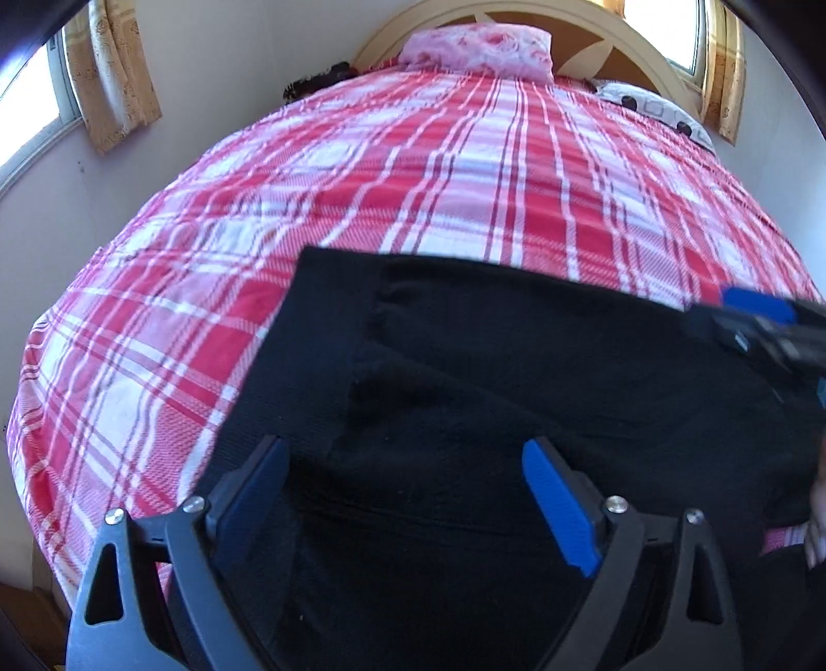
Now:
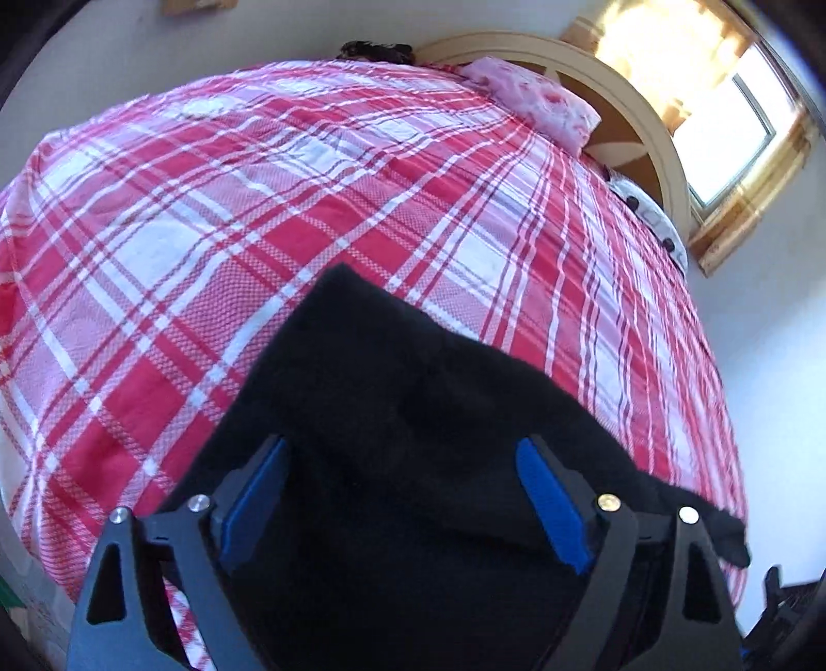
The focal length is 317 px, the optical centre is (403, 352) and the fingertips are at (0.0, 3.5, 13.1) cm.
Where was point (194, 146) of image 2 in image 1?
[131, 290]
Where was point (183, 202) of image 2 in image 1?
[127, 357]
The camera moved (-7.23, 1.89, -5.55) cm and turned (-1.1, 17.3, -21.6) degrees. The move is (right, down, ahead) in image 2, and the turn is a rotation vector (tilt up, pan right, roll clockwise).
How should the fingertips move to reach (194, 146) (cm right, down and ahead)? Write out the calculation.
In image 1: (131, 290)
Lens distortion: too large to triangulate
Depth by eye ≈ 17.4 cm
Right of the camera ≈ -17.0 cm
Down from the camera ≈ -16.8 cm
Offset = (right, down, depth) - fingertips = (-17.0, -16.8, 17.4) - (0.0, 3.5, 13.1) = (-17.0, -20.3, 4.3) cm
Between the fingers? no
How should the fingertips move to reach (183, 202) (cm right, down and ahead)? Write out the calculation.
In image 1: (127, 357)
Lens distortion: too large to triangulate
Depth by eye ≈ 14.9 cm
Right of the camera ≈ -14.1 cm
Down from the camera ≈ -9.6 cm
Offset = (right, down, depth) - fingertips = (-14.1, -9.6, 14.9) - (0.0, 3.5, 13.1) = (-14.1, -13.1, 1.8) cm
Between the fingers? no
